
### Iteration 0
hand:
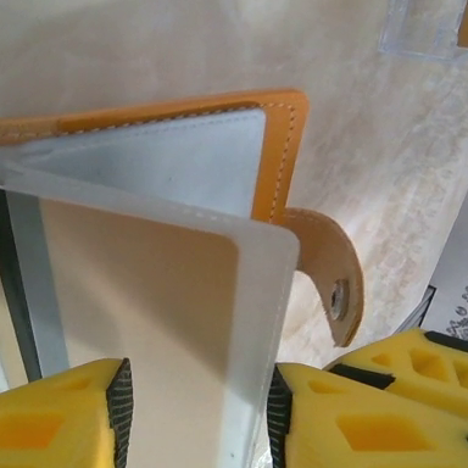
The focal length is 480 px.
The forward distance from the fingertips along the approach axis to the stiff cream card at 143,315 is 0.6 cm.
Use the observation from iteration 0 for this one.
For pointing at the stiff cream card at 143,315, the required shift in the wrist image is up.

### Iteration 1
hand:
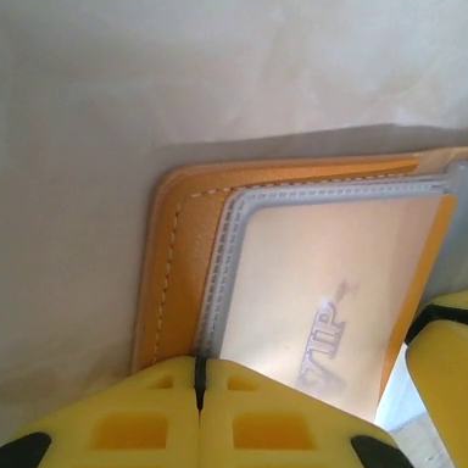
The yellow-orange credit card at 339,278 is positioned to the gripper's right.
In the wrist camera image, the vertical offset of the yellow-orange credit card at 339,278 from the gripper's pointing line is 1.5 cm up.
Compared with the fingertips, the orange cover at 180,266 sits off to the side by 0.3 cm left.
